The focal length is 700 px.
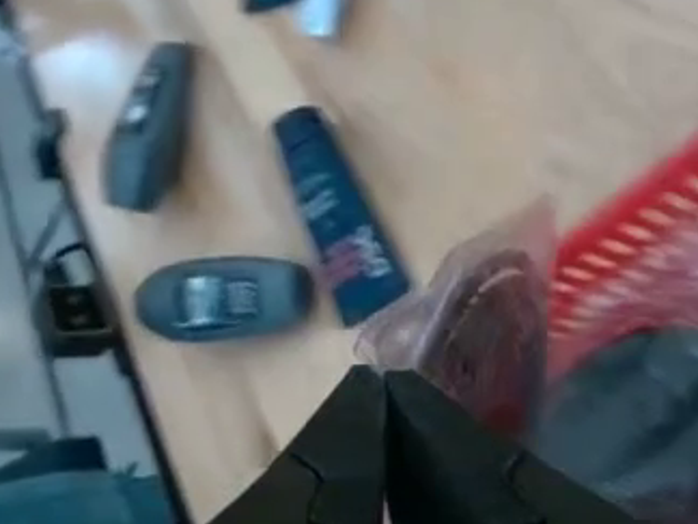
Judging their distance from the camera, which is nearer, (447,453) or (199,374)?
(447,453)

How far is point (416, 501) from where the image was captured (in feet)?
0.266

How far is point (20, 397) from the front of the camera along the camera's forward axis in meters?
2.375

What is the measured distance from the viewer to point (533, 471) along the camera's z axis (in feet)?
0.232

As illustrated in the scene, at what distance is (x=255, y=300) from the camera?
13.69 inches

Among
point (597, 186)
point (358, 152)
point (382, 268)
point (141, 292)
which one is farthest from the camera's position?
point (141, 292)

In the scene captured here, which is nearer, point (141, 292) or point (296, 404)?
point (296, 404)

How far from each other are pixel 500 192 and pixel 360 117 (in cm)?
9.0

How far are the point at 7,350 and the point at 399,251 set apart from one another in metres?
2.519

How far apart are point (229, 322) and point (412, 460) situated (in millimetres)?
283

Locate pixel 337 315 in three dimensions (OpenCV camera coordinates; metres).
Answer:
(-0.006, 0.026, 0.337)

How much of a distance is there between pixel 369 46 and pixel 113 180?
0.184 meters

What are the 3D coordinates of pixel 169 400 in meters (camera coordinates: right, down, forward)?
(-0.115, 0.088, 0.438)

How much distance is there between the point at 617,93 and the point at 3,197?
2767 millimetres

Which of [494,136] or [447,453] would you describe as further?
[494,136]

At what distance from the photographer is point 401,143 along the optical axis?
0.323m

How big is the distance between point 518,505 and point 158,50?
0.428 metres

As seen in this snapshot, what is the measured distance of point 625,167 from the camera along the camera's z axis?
25.3 centimetres

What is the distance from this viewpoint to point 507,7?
290mm

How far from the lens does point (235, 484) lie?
38.7 cm

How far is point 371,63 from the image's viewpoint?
34.0 cm

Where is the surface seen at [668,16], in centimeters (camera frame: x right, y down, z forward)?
(11.0, -8.4, 24.7)

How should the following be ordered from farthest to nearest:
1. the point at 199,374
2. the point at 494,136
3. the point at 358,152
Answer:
the point at 199,374 > the point at 358,152 > the point at 494,136
